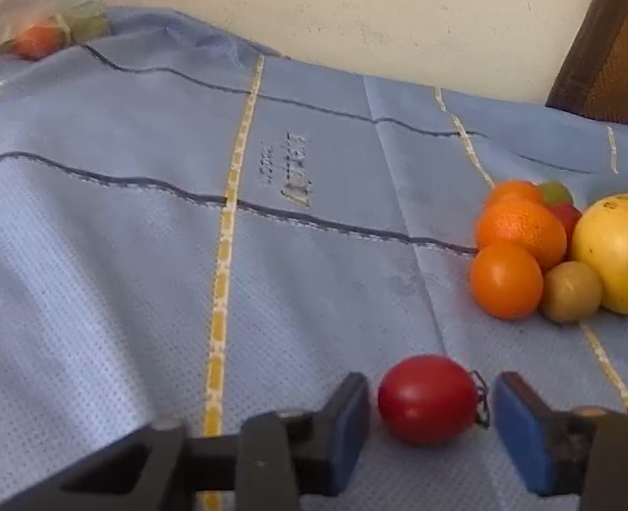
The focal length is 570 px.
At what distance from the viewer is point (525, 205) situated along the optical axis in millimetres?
235

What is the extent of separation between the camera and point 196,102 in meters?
0.34

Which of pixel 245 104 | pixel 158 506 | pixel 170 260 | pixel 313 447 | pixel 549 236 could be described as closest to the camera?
pixel 158 506

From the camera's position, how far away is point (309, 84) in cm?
43.4

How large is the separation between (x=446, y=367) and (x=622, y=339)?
0.13 meters

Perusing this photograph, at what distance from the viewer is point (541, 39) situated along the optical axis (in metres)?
0.46

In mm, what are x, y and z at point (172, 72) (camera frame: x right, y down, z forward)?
(-104, -126, 376)

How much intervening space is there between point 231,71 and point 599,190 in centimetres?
28.6

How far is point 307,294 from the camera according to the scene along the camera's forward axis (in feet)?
0.68

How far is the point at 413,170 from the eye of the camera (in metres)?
0.33

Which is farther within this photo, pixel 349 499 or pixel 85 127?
pixel 85 127

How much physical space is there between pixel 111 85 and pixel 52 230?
0.552 ft

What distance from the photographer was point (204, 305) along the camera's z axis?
0.627 feet

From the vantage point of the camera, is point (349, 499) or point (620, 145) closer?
point (349, 499)

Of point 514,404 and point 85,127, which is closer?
point 514,404

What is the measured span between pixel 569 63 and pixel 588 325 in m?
0.33

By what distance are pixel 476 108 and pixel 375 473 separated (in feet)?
1.26

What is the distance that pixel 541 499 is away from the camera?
0.486 feet

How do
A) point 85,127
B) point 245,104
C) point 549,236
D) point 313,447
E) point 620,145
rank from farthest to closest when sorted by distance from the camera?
point 620,145 > point 245,104 > point 85,127 > point 549,236 > point 313,447

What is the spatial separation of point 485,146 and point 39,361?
12.88 inches

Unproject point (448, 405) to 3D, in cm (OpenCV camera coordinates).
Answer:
(3.4, 3.9, 14.1)

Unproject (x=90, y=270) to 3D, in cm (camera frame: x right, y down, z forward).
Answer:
(-7.7, 0.5, 18.2)

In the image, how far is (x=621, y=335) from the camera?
0.23 m
